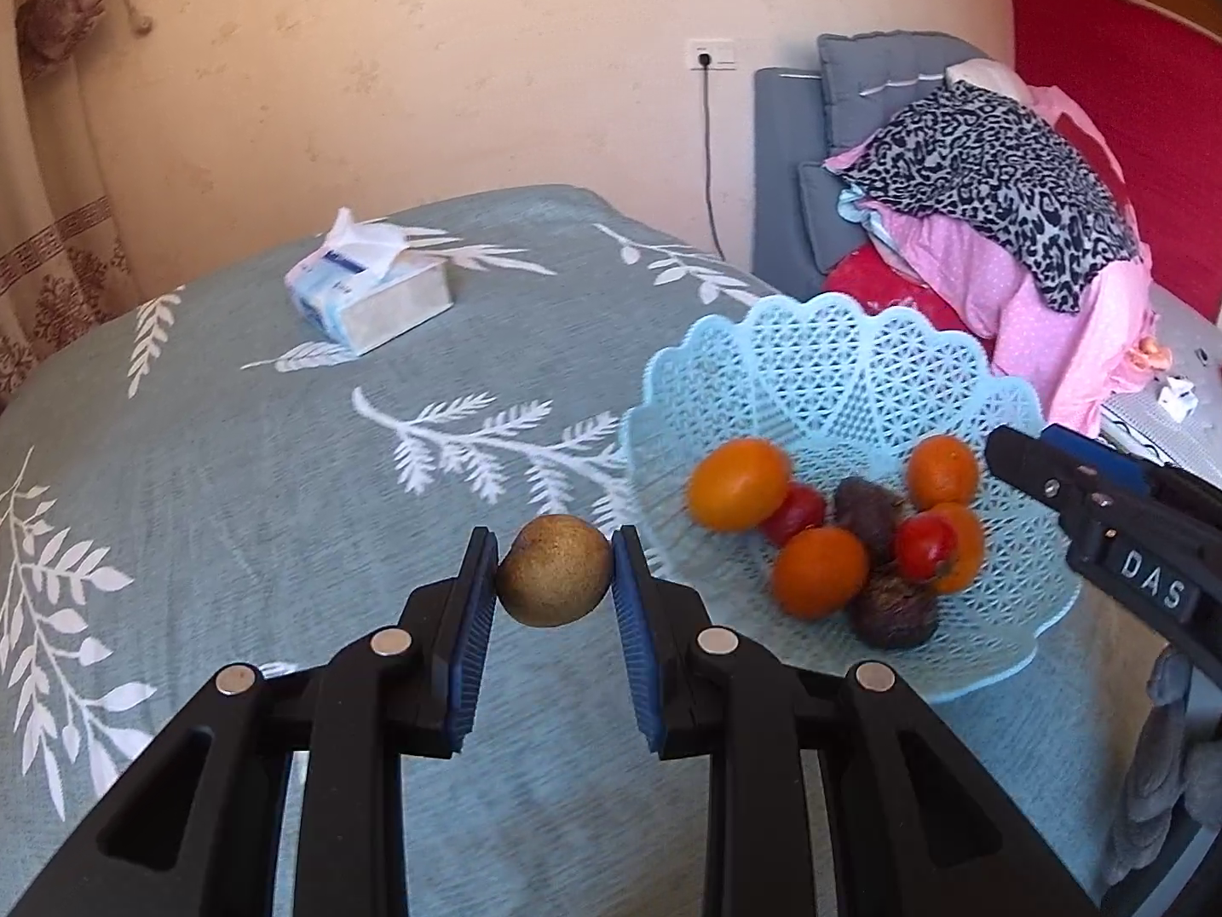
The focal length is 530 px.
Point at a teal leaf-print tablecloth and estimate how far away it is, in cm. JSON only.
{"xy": [218, 493], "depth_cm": 26.7}
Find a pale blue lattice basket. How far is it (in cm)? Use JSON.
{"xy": [840, 331], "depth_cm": 25.6}
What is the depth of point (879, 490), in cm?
18.5
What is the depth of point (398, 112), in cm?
97.0
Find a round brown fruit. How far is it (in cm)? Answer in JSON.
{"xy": [554, 570], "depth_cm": 11.0}
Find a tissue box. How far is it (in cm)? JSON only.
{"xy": [367, 289], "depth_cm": 34.9}
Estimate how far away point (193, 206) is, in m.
0.868
